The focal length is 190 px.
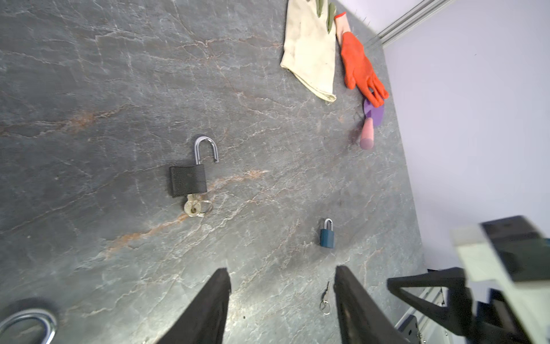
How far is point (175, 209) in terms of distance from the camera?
0.191 metres

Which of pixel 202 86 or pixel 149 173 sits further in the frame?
pixel 202 86

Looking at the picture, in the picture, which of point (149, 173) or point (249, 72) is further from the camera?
point (249, 72)

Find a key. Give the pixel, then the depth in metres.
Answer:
(192, 205), 0.195 metres

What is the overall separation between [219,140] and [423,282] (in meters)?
0.278

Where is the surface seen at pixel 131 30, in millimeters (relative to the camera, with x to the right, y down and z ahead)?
(-149, -131, 195)

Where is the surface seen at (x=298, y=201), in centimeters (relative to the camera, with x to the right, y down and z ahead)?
(3.0, 4.5, 29.0)

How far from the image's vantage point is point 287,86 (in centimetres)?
32.0

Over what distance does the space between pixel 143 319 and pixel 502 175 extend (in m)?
0.731

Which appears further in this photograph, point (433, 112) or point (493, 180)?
point (433, 112)

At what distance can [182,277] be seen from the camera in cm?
18.4

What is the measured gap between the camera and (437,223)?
545 mm

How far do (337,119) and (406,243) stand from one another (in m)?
0.346

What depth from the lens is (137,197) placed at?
17.4cm

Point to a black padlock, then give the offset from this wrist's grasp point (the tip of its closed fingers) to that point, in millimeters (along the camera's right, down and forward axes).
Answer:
[188, 180], offset (-89, -41, 97)

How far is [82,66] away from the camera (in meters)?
0.167

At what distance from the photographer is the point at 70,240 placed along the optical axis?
0.145m

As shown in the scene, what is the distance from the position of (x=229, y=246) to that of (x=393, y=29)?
2.595 feet

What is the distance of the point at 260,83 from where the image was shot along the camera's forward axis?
11.23 inches
